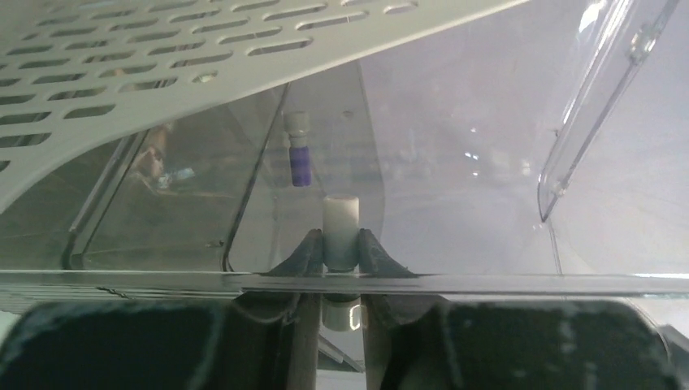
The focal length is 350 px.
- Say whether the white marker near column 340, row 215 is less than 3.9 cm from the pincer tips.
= yes
